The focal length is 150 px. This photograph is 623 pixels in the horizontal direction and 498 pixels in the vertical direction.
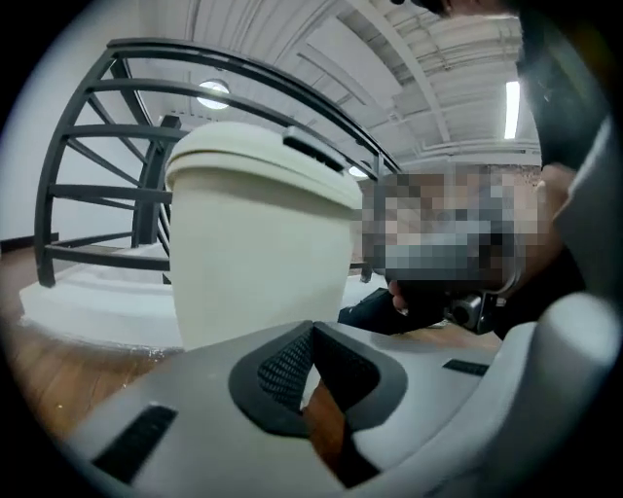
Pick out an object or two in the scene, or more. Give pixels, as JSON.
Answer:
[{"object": "bin", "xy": [258, 243]}]

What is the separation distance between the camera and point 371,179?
0.877 meters

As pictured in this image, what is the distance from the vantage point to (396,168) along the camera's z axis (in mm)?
979
